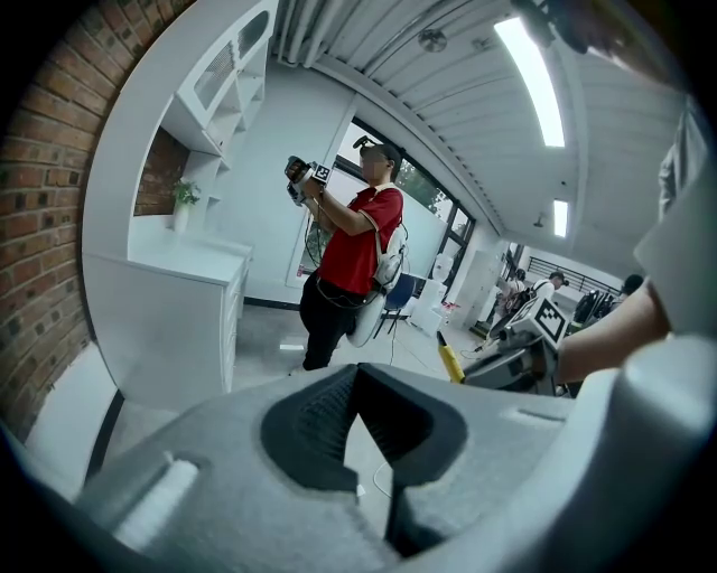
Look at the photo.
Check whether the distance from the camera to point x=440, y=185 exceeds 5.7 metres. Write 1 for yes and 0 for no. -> 0
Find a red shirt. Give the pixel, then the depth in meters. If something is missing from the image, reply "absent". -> x=360, y=246, 0.83 metres
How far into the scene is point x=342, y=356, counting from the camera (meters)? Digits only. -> 1.48
